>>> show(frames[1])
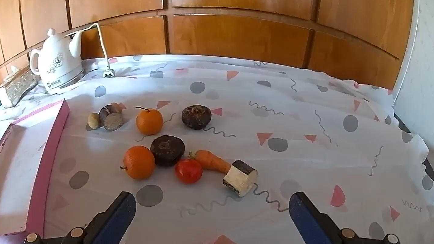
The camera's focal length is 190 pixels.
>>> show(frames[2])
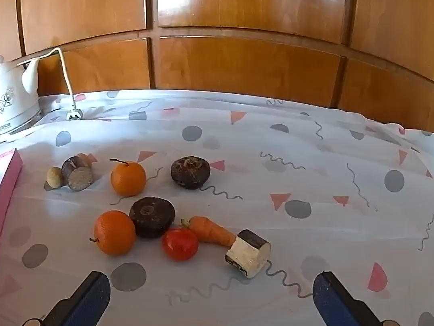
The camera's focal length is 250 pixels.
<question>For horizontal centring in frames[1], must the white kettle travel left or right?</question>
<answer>Right</answer>
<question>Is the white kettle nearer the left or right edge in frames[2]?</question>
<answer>Left</answer>
